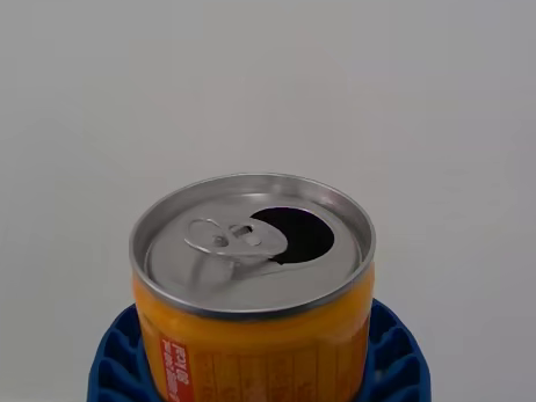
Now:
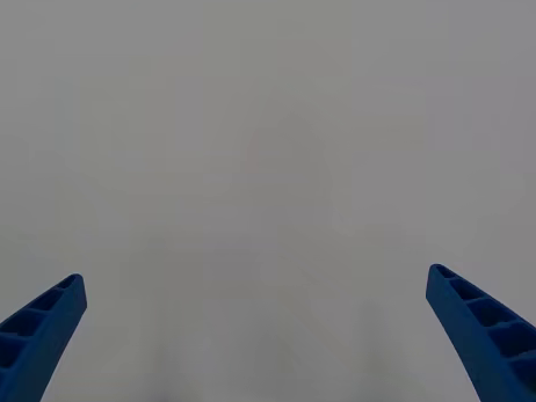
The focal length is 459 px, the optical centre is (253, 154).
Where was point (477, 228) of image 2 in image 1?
out of view
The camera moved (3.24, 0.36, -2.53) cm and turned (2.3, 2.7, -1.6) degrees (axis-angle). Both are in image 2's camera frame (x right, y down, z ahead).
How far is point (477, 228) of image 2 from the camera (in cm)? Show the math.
In image 1: out of view, so can't triangulate
Depth by eye: about 27.5 cm
